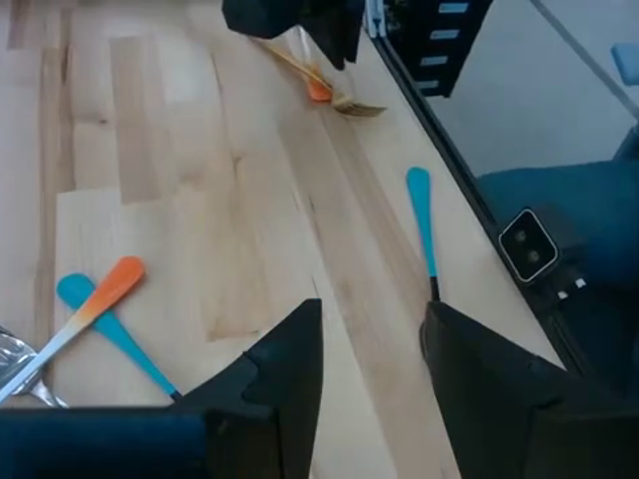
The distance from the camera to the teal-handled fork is 279 mm.
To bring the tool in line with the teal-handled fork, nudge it left.
